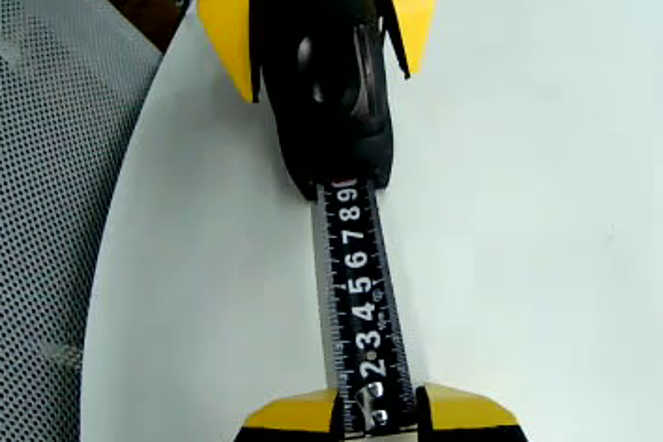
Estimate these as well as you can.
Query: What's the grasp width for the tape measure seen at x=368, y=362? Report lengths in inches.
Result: 0.9 in.
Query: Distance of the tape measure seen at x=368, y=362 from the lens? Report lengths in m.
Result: 0.118 m.
